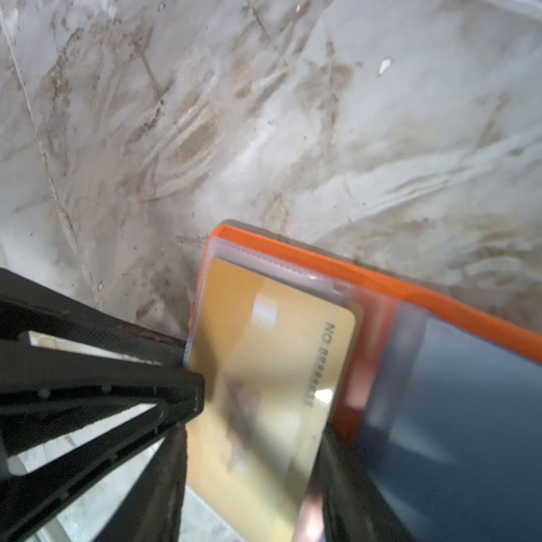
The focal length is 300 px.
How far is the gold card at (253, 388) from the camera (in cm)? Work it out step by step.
True size ≈ 8.2 cm
Opposite edges: (216, 510), (285, 285)
Size in pixels = √((285 - 216)² + (510 - 285)²) = 235 px
Distance from the camera = focal length × true size / size in pixels = 300 × 8.2 / 235 = 10.5 cm
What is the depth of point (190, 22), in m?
0.12
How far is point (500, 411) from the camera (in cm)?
7.0
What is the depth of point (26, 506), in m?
0.09
